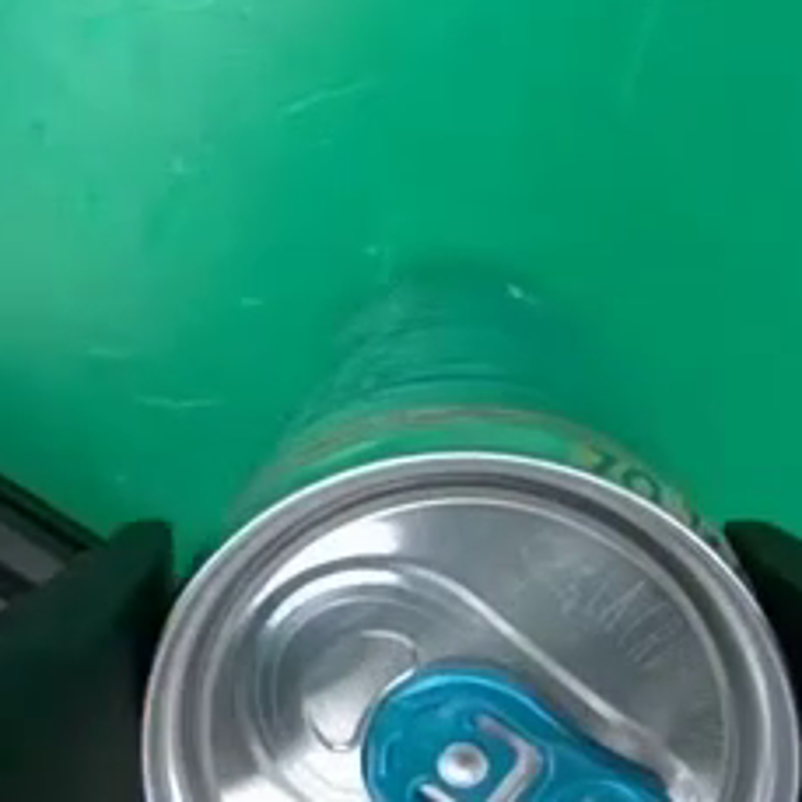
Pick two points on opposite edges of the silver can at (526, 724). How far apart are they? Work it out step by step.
Actual size ~ 5.1 cm
Endpoints: (145, 724), (796, 724)
Apparent size = 796 - 145 = 651 px
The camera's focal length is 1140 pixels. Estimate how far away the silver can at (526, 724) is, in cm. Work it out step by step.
Depth = focal length * actual size / apparent size = 1140 * 5.1 / 651 = 8.9 cm
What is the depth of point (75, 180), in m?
0.214
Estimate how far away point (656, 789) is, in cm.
9.1
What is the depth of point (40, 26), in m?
0.207
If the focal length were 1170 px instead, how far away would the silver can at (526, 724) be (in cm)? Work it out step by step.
Depth = focal length * actual size / apparent size = 1170 * 5.1 / 651 = 9.2 cm
